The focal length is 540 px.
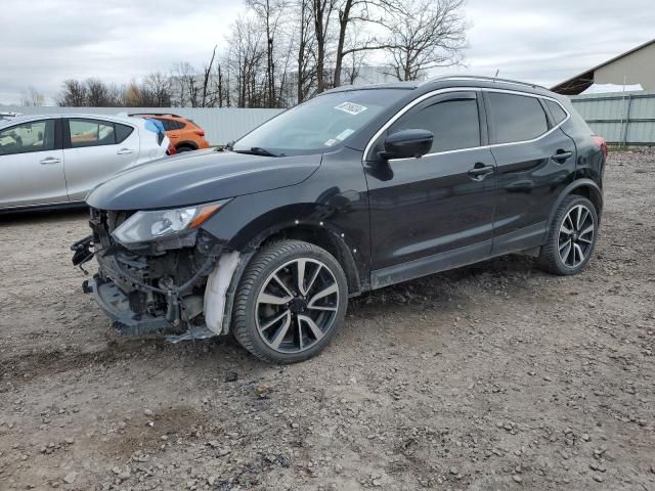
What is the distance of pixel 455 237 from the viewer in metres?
3.92

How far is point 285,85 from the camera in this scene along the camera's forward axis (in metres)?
39.5

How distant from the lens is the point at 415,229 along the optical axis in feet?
12.0

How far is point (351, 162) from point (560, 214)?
224 centimetres

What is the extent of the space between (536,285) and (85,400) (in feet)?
11.9

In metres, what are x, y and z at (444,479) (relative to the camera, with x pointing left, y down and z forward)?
(-0.50, 1.00, 2.31)

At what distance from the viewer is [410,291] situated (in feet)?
14.8

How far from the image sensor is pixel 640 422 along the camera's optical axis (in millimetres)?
2662

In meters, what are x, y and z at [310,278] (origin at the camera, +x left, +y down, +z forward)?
(0.10, 0.20, 3.24)

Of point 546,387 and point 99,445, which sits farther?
point 546,387

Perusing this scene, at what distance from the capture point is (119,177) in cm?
354

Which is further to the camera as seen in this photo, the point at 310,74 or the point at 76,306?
the point at 310,74

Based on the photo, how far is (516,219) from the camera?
4.29 meters

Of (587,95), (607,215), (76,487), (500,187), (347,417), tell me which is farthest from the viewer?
(587,95)

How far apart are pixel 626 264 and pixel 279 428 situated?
13.3 ft

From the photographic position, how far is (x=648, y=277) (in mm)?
4793

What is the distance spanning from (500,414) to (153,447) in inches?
68.0

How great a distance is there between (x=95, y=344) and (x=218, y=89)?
4180 centimetres

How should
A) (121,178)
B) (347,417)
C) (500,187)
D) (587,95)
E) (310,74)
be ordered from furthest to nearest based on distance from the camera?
(310,74) → (587,95) → (500,187) → (121,178) → (347,417)

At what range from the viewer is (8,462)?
2438 millimetres

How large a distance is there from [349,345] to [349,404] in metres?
0.72

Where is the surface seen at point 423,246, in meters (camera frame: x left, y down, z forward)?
(-0.67, 0.00, 3.74)

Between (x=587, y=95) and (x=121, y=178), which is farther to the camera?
(x=587, y=95)
